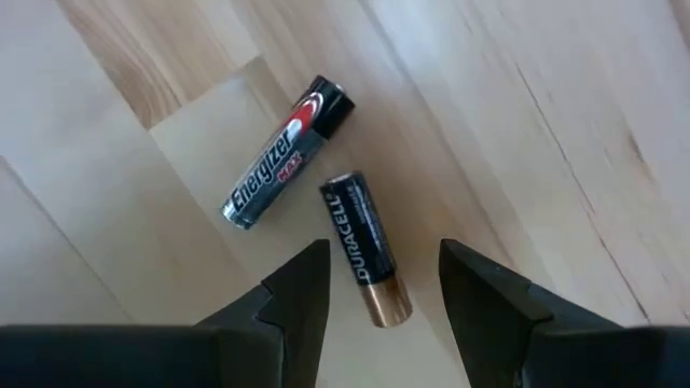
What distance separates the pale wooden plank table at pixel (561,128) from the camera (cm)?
About 10.9 centimetres
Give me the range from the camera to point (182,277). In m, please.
About 0.117 metres
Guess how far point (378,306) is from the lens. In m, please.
About 0.109 metres
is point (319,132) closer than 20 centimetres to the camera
Yep
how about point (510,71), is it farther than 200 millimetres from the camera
Nope
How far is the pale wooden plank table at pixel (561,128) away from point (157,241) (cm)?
About 13.5 centimetres
